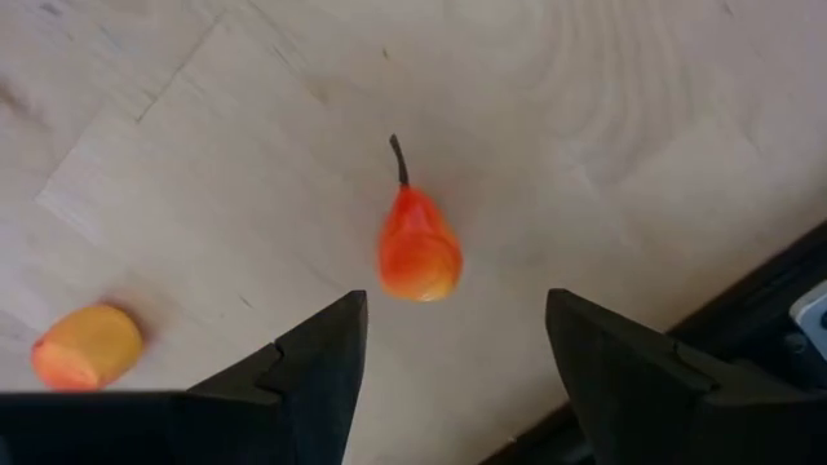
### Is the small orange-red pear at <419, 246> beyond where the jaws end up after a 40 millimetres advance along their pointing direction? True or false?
False

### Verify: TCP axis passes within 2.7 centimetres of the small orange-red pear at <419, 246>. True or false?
True

